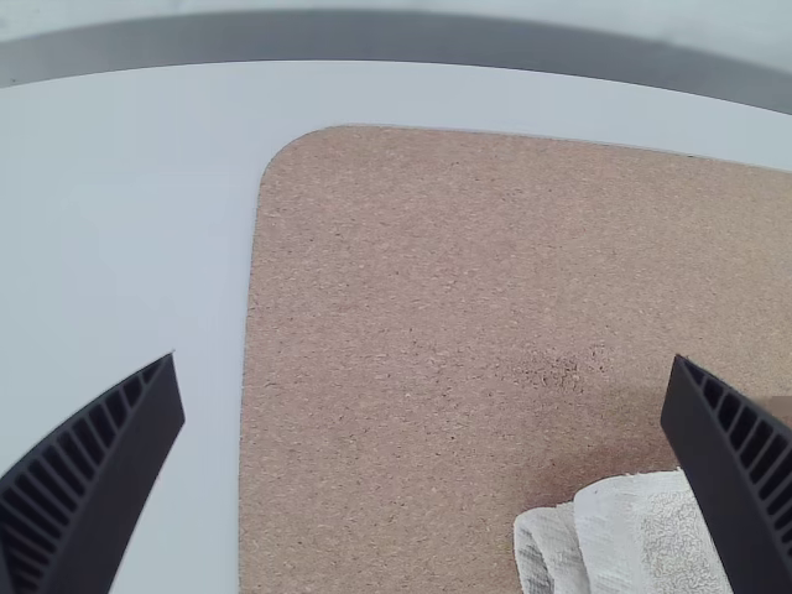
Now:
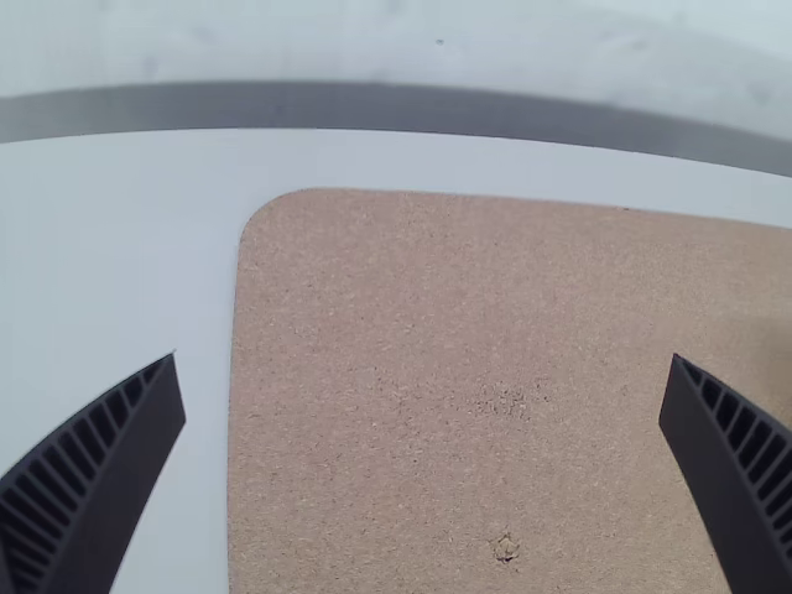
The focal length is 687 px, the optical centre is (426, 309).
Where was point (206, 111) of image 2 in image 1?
[239, 44]
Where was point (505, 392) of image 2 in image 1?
[557, 361]
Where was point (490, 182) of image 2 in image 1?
[543, 121]
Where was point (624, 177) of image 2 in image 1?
[688, 121]
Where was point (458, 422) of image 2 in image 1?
[502, 394]
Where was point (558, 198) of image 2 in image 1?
[618, 141]
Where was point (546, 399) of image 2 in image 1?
[601, 369]
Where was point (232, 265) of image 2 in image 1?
[250, 211]
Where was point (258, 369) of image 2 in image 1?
[276, 330]
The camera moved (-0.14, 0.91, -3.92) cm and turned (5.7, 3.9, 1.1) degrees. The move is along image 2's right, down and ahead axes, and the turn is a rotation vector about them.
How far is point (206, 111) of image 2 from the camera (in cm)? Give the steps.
Same point in image 1: (239, 44)
Lens distortion: too large to triangulate
Depth ≈ 68.8 cm
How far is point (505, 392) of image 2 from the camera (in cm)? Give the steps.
Same point in image 1: (557, 361)
Lens distortion: small
Without the rotation = (557, 361) rotated by (-5.7, -3.9, -1.1) degrees = (512, 427)
Disparity in y = 427 − 392 = 35 px
Pixels from centre = 427 − 309 = 118 px
Depth = (focal length × move down − pixels from centre × move ahead) / disparity = (687 × 0.91 − 118 × (-3.92)) / 35 = (625.17 − (-462.56)) / 35 = 1087.73 / 35 = 31.1 cm
